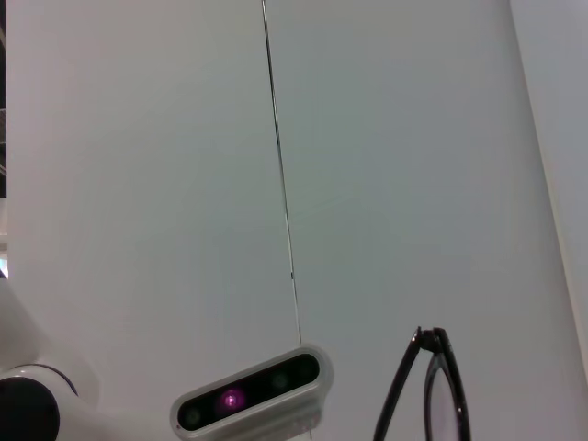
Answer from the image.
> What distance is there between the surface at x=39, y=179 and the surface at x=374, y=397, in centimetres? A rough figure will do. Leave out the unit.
54
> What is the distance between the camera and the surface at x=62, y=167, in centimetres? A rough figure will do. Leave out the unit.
76
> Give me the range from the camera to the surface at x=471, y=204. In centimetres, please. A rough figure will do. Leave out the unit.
76
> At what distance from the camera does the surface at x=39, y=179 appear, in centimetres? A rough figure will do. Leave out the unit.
76
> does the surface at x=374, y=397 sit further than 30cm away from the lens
Yes
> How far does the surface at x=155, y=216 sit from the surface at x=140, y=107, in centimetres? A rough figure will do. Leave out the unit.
15
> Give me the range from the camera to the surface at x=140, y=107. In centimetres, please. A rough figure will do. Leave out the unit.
77
